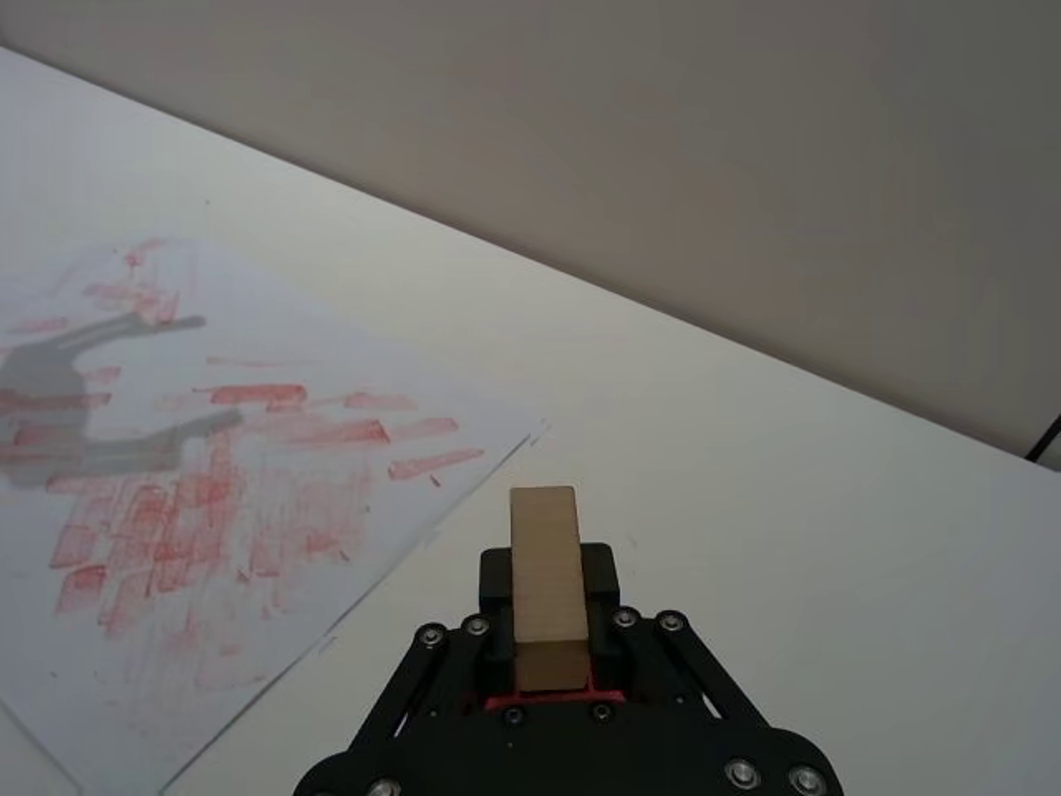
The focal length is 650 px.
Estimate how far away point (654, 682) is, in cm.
12.7
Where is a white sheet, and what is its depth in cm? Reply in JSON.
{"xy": [184, 481], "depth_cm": 25.4}
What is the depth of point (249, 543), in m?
0.235
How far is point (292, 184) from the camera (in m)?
0.464
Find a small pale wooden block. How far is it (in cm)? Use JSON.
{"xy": [547, 581], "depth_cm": 15.2}
